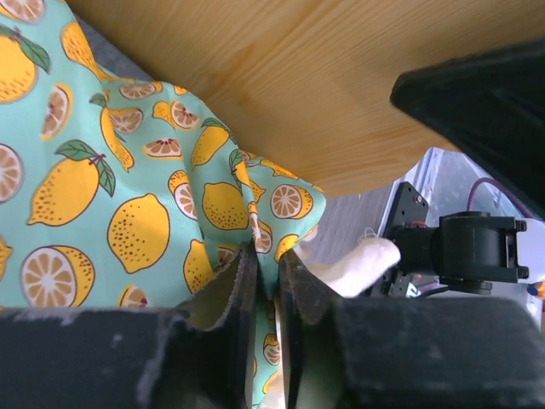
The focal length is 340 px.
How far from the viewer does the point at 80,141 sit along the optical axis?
13.3 centimetres

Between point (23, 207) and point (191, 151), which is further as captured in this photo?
point (191, 151)

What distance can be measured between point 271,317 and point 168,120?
0.110 metres

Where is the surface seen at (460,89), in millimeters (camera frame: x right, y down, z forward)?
(65, -41, 116)

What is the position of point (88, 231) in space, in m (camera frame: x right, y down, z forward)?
(-0.070, 0.009, 0.125)

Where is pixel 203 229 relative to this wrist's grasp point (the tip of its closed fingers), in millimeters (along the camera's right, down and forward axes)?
(-28, -8, 2)

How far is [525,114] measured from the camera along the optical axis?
0.109 m

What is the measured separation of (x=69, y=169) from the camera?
0.419 feet

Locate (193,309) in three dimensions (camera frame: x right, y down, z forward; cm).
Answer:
(-1.7, 2.2, 7.3)

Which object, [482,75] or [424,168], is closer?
[482,75]

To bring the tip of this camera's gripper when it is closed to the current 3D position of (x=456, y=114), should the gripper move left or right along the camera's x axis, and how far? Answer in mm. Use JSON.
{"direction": "right", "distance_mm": 71}

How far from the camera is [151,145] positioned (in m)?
0.158

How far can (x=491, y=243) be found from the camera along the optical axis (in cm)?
34.4

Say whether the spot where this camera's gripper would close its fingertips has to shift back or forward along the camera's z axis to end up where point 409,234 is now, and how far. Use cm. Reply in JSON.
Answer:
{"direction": "forward", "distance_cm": 28.7}

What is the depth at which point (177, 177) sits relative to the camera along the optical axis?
151 millimetres

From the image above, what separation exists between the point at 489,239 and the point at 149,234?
348 mm

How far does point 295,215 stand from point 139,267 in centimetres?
6.6

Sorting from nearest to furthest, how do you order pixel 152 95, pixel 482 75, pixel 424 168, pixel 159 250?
pixel 482 75
pixel 159 250
pixel 152 95
pixel 424 168

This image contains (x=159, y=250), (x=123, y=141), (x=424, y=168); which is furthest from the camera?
(x=424, y=168)

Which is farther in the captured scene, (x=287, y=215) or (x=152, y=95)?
(x=152, y=95)

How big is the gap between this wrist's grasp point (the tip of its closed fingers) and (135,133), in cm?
8.5

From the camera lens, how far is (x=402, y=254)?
1.435ft

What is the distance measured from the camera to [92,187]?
5.14 inches

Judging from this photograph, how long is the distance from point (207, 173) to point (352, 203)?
301 millimetres

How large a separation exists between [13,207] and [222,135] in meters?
0.093

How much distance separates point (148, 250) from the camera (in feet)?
0.434
